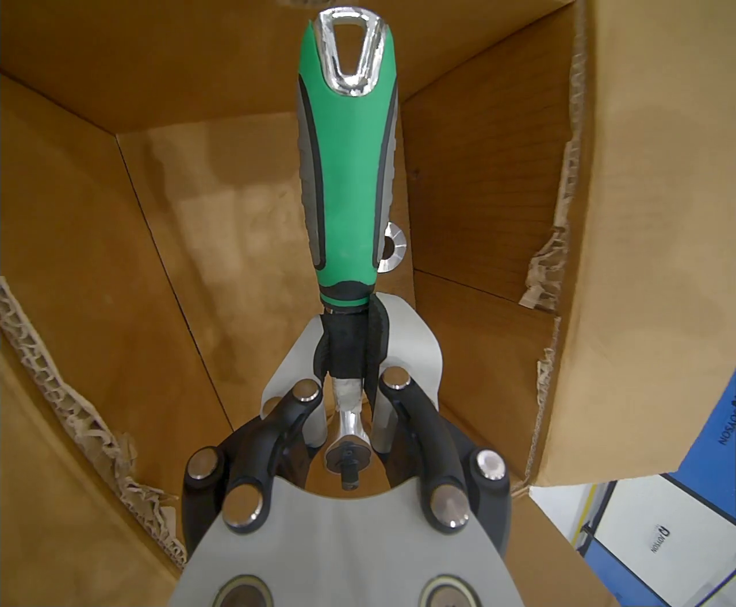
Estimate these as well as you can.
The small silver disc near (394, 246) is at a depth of 23cm.
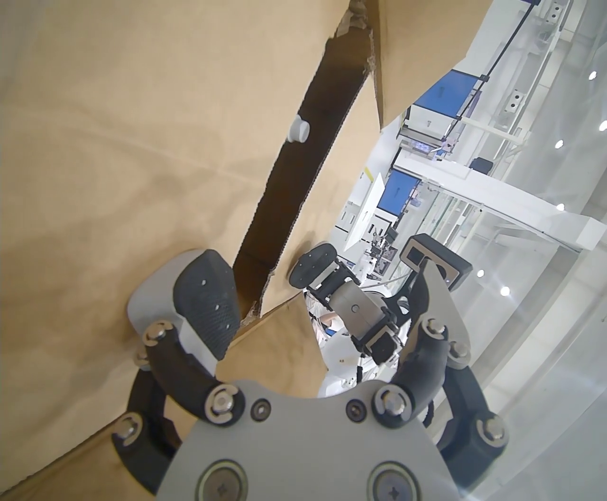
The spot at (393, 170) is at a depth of 618cm.
